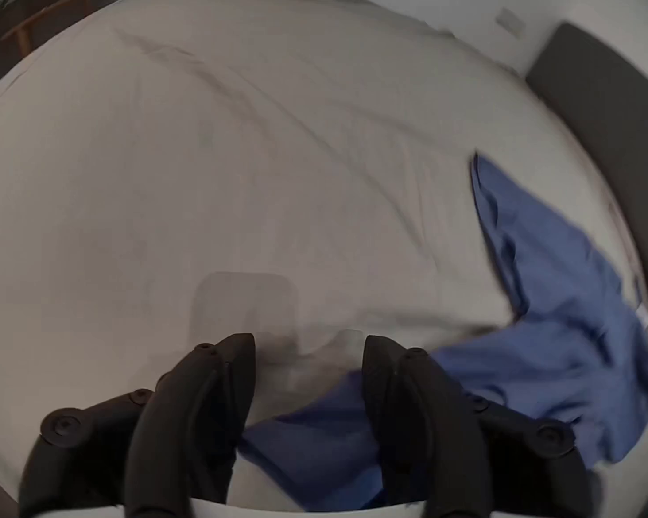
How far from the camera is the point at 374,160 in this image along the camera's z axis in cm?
17.5

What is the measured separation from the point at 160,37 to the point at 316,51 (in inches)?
9.10

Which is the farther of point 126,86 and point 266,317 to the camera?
point 126,86

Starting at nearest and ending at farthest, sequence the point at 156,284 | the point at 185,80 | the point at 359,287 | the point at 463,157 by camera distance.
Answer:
1. the point at 156,284
2. the point at 359,287
3. the point at 185,80
4. the point at 463,157

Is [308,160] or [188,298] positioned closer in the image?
[188,298]

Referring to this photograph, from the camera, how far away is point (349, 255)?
5.52 inches

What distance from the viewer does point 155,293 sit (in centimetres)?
10.5

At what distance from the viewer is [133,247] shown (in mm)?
110

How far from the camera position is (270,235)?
0.432 feet

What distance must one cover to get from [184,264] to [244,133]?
103mm

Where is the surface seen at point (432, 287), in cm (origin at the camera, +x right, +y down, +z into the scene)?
(6.7, 1.8, 14.7)

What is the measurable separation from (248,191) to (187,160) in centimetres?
4.9

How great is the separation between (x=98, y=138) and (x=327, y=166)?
7.23 inches

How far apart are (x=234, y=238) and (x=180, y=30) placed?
0.371 metres

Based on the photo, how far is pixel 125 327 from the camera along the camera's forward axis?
0.095 meters

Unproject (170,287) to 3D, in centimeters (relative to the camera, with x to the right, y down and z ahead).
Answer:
(-7.5, 1.5, 10.9)

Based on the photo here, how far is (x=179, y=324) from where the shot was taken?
0.104 m

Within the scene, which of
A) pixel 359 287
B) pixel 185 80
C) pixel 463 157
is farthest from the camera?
pixel 463 157

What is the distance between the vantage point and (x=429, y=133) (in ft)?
0.698

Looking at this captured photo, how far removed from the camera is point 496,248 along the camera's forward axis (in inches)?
6.76

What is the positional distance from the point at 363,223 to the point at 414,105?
0.185m

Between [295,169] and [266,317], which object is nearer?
[266,317]

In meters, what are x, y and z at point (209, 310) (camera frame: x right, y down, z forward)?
(-0.054, 0.025, 0.111)
